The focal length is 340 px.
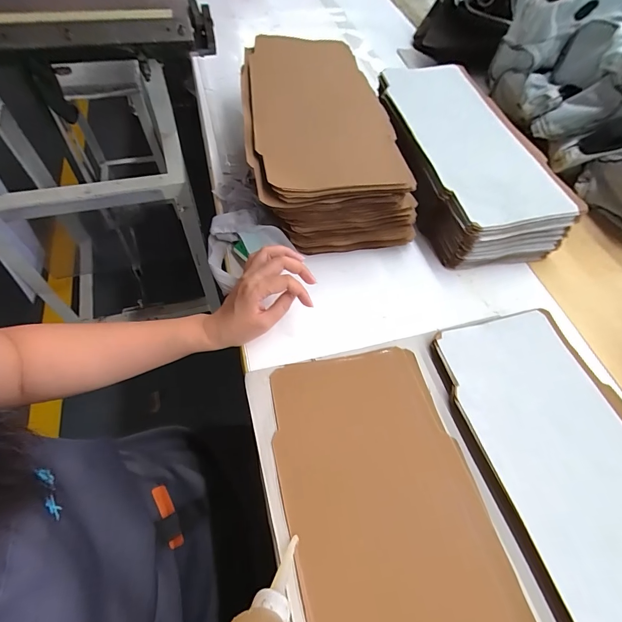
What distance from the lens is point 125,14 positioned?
56.6cm

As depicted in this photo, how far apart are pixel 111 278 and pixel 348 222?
38.25 inches

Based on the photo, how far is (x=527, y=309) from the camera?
19.16 inches

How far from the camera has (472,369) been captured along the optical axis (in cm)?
43.2

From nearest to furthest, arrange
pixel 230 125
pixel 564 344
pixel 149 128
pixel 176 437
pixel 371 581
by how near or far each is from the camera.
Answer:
pixel 371 581 → pixel 564 344 → pixel 176 437 → pixel 230 125 → pixel 149 128

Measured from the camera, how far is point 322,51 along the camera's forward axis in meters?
0.649

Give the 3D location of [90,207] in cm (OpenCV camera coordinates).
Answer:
(-45.2, -21.3, 69.6)

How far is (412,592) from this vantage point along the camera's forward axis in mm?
326

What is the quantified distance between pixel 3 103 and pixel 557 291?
3.998 ft

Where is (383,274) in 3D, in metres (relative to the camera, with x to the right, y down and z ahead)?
(0.115, -0.059, 0.549)

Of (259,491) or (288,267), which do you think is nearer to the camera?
(288,267)

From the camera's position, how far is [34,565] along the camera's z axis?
199 millimetres

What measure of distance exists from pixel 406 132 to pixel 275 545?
60.1 centimetres

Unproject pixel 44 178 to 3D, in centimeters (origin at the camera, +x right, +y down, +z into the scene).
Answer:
(-73.1, -36.4, 92.9)

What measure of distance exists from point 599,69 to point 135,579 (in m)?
0.953

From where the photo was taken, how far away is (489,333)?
45.6 centimetres

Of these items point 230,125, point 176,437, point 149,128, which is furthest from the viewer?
point 149,128

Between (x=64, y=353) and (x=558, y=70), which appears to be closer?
(x=64, y=353)

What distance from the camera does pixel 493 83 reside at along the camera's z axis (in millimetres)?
774

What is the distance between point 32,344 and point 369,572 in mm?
406

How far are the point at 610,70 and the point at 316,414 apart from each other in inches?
29.41

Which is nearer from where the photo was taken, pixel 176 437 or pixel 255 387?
pixel 255 387

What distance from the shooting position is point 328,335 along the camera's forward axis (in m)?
0.583
